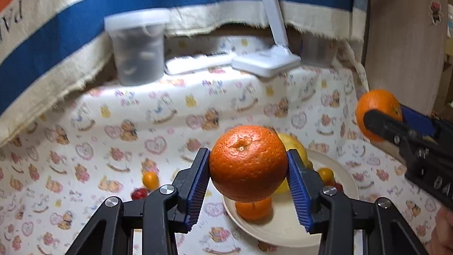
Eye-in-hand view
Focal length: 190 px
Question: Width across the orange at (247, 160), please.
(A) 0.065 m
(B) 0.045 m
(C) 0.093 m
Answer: B

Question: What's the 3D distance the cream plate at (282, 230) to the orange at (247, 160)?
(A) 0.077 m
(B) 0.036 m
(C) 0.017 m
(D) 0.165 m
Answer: D

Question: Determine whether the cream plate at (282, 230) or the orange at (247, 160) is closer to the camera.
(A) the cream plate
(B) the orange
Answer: B

